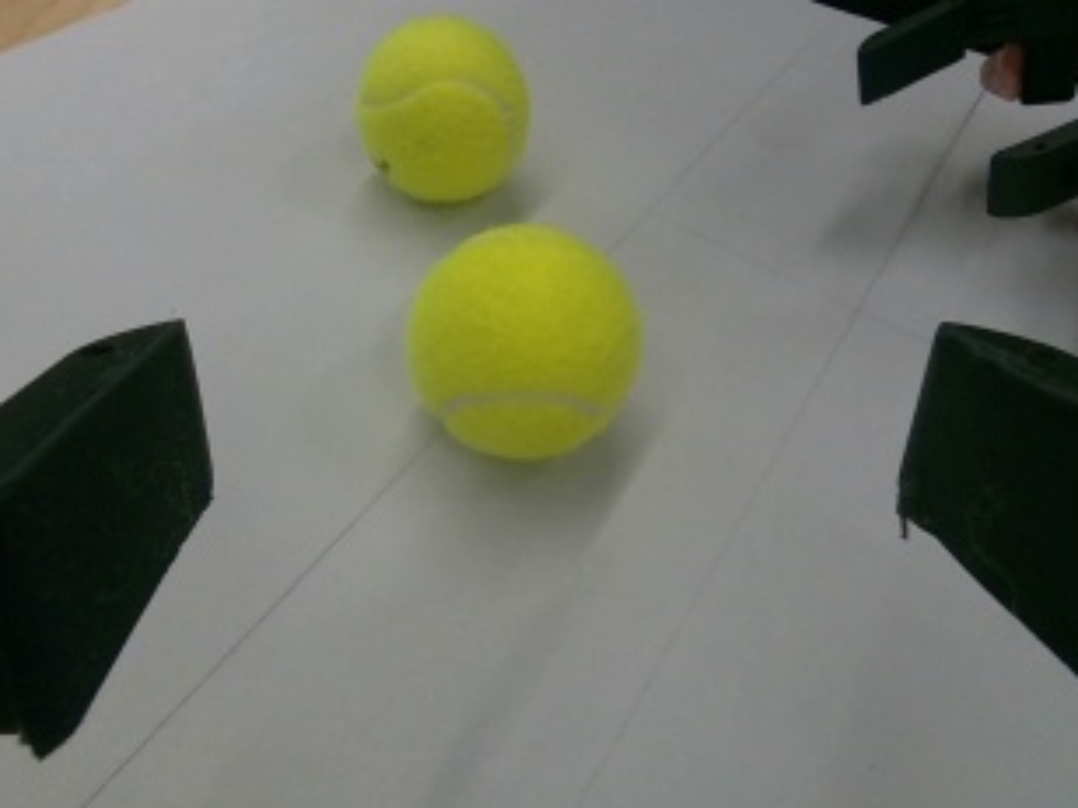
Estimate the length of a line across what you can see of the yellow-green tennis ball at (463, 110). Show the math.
Real size ≈ 6.1 cm
Edges: (358, 110), (526, 110)
Size in the image = 526 - 358 = 168 px
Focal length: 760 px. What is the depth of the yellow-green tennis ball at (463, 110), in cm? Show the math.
Depth = focal length × real size / size in the image = 760 × 6.1 / 168 = 27.6 cm
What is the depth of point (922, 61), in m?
0.296
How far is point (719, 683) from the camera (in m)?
0.198
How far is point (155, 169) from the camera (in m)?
0.312
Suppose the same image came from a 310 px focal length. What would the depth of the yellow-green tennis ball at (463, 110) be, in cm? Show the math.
Depth = focal length × real size / size in the image = 310 × 6.1 / 168 = 11.3 cm
